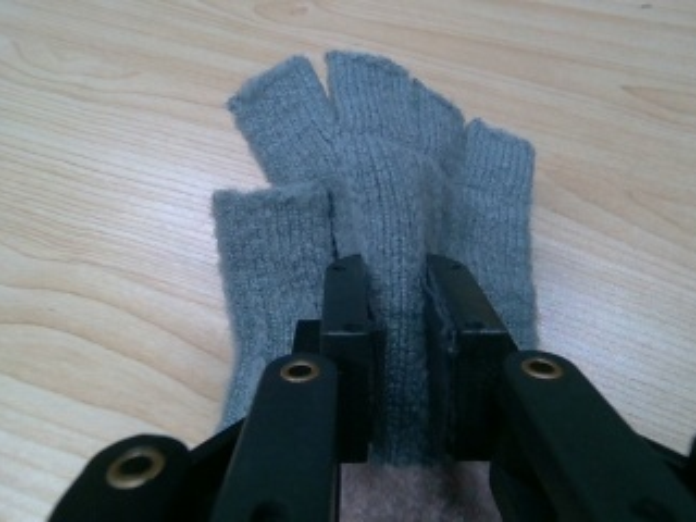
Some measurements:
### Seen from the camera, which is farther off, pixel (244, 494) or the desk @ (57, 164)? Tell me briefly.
The desk @ (57, 164), by depth.

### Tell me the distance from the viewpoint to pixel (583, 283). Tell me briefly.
Around 16.1 cm.

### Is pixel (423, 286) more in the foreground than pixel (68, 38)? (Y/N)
Y

